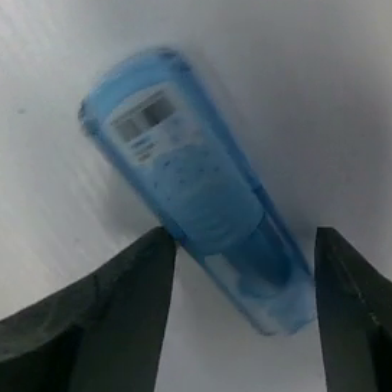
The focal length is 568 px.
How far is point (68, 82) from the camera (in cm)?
12.9
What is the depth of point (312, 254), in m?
0.155
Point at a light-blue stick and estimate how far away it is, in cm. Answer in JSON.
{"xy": [193, 186], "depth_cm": 12.8}
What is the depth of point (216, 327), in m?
0.165
